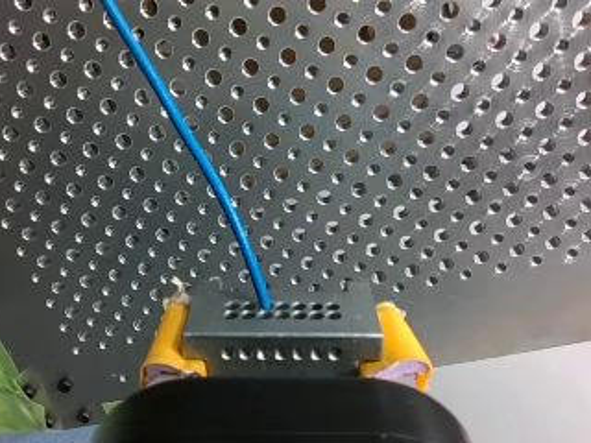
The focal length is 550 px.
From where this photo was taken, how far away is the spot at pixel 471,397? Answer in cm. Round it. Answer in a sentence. That's 38 centimeters.
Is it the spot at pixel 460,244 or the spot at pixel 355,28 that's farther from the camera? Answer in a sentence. It would be the spot at pixel 460,244.
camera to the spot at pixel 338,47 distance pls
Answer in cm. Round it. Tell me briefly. About 28 centimeters from the camera.
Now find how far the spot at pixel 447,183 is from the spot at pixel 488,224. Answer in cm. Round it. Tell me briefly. 4 centimeters or so.
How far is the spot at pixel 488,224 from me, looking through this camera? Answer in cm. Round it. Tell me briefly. Around 32 centimeters.
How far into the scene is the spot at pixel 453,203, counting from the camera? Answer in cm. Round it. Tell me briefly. About 32 centimeters.
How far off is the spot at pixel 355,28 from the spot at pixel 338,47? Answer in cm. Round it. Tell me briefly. Somewhere around 1 centimeter.
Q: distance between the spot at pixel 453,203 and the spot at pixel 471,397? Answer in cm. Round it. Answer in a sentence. I'd say 15 centimeters.
